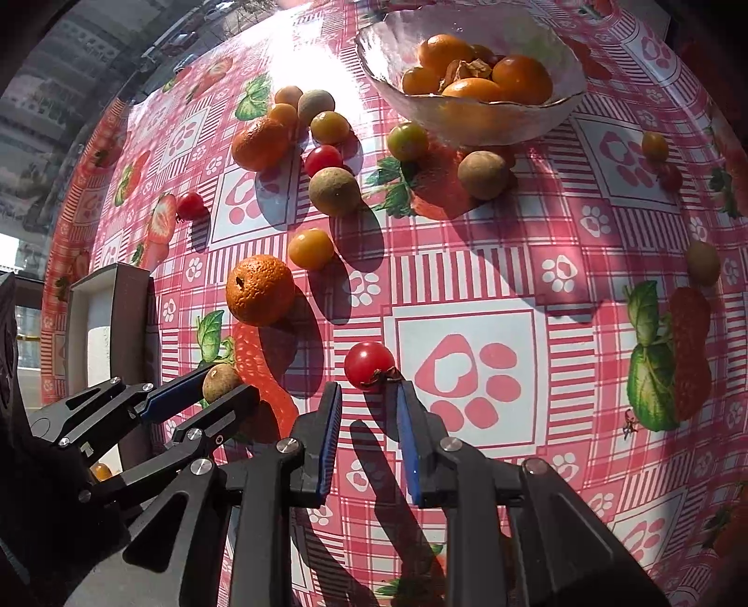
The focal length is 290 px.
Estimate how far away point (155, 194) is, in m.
0.219
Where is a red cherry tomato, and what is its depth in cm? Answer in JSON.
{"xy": [323, 157], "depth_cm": 13.7}
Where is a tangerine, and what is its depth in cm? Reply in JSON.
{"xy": [261, 289], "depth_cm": 12.5}
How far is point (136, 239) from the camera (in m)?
0.220
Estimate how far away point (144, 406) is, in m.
0.112
